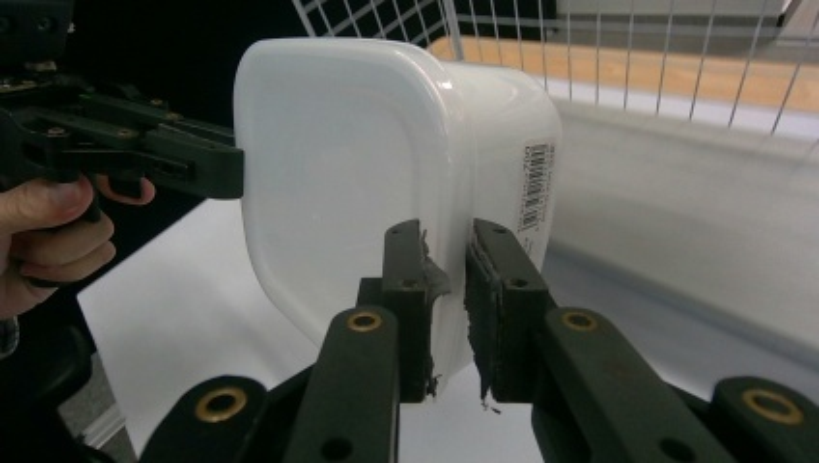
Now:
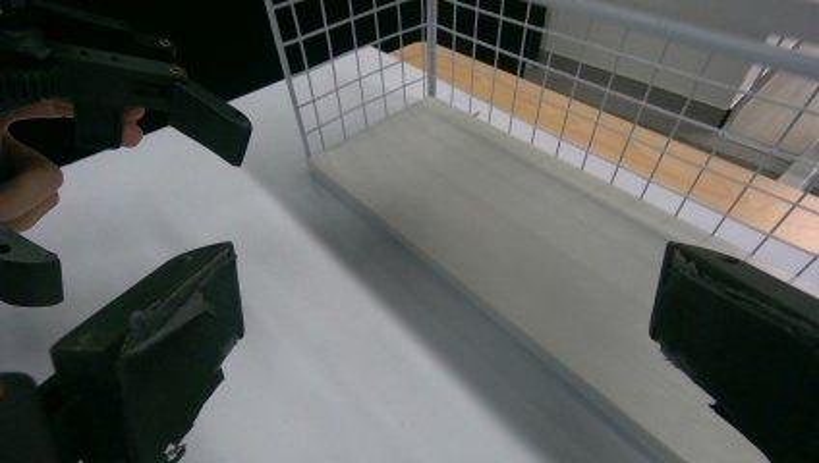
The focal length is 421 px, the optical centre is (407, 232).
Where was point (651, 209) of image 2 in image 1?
[701, 125]
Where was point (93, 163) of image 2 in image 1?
[199, 212]
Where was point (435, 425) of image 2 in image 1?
hidden
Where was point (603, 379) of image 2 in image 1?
[687, 280]
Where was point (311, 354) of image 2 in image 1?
hidden
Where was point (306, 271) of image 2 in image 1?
hidden
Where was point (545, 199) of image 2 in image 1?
[595, 143]
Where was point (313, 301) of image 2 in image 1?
hidden
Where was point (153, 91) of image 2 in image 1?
moved
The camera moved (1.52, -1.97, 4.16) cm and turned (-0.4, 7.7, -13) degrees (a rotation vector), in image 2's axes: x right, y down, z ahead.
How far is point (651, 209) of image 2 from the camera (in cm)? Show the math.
Match in image 1: (701, 125)
Lens distortion: small
With the camera's turn undone = (701, 125) rotated by (0.4, -7.7, 13) degrees = (639, 188)
Parallax in y = 188 - 209 = -21 px
Pixels from centre = 188 - 232 = -44 px
Depth = (focal length · move down - pixels from centre · move ahead) / parallax = (421 · (-1.97) - (-44) · 4.16) / (-21) = (-829.37 - (-183.04)) / (-21) = -646.33 / (-21) = 30.8 cm
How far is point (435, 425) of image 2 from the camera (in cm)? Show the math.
Match in image 1: hidden, so can't triangulate
Depth by eye ≈ 22.9 cm
